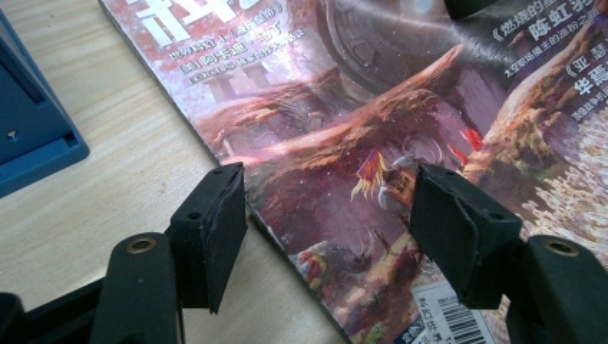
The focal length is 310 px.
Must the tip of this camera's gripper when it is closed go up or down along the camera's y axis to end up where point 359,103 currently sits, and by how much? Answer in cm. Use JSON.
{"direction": "up", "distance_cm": 3.5}

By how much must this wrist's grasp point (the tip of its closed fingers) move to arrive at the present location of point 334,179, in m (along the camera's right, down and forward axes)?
(0.002, -0.005, 0.004)

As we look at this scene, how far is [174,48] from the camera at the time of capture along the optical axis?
14.4 cm

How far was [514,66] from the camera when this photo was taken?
143 millimetres

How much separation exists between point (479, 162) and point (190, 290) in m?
0.10

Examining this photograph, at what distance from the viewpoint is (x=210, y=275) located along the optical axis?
64 millimetres

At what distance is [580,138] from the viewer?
12.4cm

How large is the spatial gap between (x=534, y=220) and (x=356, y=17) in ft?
0.39

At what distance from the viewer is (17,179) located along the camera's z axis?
4.04 inches

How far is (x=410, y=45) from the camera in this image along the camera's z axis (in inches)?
5.83

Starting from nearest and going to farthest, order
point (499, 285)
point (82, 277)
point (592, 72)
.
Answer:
point (499, 285) → point (82, 277) → point (592, 72)

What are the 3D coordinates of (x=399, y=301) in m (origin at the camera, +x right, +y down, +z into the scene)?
(0.031, 0.042, 0.100)

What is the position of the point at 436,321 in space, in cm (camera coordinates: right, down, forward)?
(4.2, 4.7, 9.8)

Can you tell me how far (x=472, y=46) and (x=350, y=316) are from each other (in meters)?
0.14

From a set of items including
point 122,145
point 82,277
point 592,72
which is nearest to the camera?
point 82,277

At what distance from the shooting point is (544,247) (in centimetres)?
6.3

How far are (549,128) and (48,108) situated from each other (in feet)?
0.61

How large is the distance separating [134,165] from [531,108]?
0.534ft

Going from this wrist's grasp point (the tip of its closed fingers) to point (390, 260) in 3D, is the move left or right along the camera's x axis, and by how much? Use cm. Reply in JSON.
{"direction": "right", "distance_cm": 2.0}

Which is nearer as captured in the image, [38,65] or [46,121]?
[46,121]

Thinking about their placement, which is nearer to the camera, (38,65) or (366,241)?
(366,241)

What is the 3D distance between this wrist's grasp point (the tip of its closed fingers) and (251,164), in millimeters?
32

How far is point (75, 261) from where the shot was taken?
0.311ft

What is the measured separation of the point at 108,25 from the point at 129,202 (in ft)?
0.34

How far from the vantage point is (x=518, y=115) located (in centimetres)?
12.9

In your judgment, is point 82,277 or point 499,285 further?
point 82,277

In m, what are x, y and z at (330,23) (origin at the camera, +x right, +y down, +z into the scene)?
(0.013, -0.073, 0.152)
